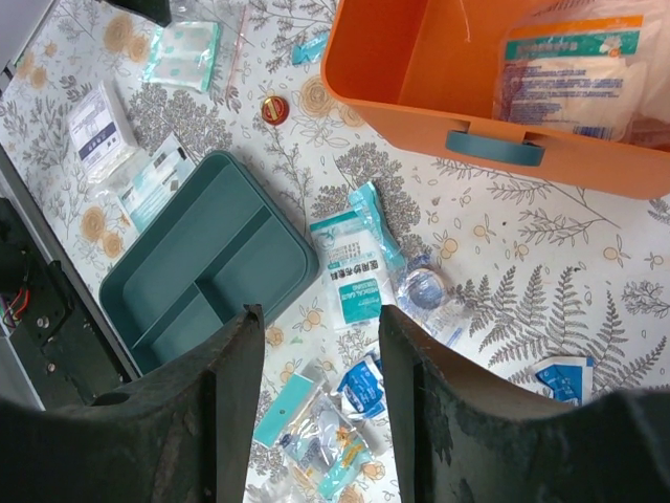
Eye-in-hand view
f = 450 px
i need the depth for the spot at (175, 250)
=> 18.1 inches
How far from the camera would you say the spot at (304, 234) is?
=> 16.1 inches
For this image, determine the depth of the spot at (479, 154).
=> 8.9 inches
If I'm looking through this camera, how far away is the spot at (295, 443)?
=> 15.2 inches
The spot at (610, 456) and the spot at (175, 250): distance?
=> 18.3 inches
